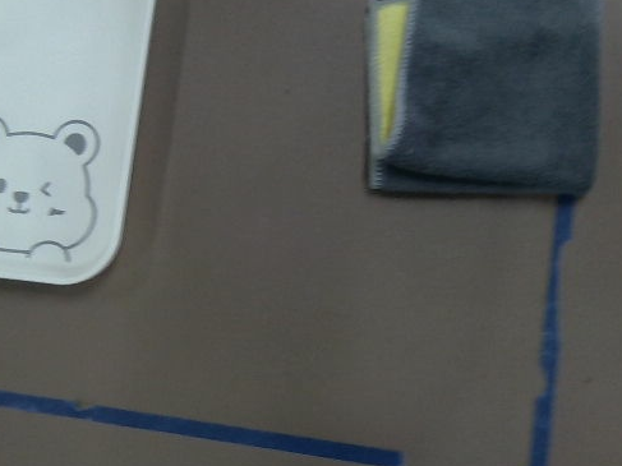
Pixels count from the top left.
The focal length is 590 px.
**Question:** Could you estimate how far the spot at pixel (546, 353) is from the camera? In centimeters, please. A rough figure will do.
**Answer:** 34 centimeters

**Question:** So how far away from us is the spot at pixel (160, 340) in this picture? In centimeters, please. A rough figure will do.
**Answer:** 35 centimeters

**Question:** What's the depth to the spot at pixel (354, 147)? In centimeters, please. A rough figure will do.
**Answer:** 36 centimeters

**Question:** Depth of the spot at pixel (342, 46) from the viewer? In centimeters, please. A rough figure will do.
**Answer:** 37 centimeters

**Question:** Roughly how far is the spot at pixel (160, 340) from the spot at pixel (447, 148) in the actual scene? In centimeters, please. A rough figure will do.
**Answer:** 20 centimeters

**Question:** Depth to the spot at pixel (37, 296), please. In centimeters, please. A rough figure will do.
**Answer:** 36 centimeters

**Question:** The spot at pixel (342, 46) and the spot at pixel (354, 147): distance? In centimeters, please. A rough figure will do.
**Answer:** 6 centimeters

